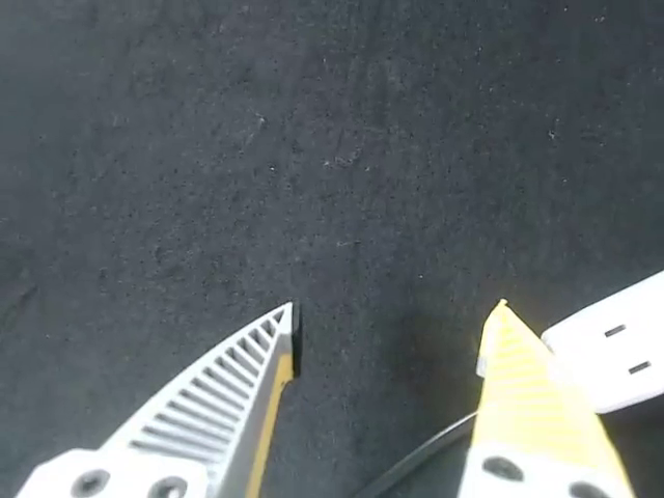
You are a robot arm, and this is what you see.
Checking the white socket at (613, 353) against the spot at (128, 338), the farther from the camera turns out to be the spot at (128, 338).
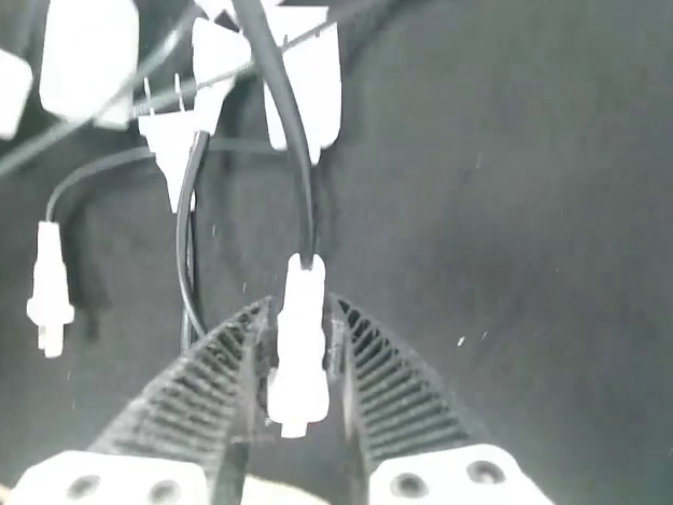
Checking the white two-prong plug at (297, 356) against the spot at (43, 289), the farther from the camera turns out to be the spot at (43, 289).
